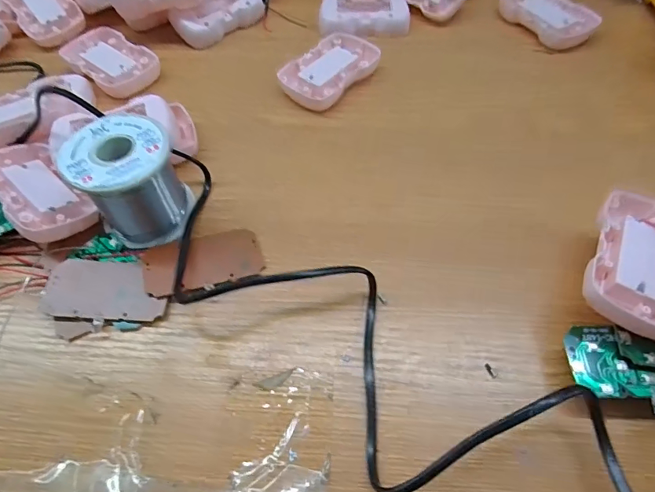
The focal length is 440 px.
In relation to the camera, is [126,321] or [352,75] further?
[352,75]

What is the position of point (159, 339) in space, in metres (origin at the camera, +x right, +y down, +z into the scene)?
(-0.099, 0.055, 0.258)

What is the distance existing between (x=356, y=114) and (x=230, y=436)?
256mm

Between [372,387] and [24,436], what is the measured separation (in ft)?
0.603

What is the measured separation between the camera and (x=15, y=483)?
0.717 ft

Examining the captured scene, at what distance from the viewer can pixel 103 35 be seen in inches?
16.30

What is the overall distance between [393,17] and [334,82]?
107mm

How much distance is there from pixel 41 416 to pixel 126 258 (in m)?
0.099

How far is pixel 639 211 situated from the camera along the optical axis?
10.32 inches

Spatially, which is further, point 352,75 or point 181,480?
point 352,75

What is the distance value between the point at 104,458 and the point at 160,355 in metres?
0.057

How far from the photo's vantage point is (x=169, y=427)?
233mm

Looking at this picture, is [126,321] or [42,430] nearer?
[42,430]

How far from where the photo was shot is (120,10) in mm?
411

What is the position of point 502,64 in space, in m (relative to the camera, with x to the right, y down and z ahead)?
(0.154, -0.160, 0.386)

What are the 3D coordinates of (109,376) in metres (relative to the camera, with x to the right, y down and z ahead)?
(-0.123, 0.074, 0.247)

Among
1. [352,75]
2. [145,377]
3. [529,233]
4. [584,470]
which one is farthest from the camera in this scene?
[352,75]

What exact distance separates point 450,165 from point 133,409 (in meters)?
0.257

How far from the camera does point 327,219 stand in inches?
11.90

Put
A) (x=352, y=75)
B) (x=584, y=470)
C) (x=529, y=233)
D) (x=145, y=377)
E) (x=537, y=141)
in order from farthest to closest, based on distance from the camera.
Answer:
1. (x=352, y=75)
2. (x=537, y=141)
3. (x=529, y=233)
4. (x=145, y=377)
5. (x=584, y=470)

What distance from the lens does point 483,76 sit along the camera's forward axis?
378 mm

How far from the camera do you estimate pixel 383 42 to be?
410 millimetres

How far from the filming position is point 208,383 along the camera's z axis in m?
0.242
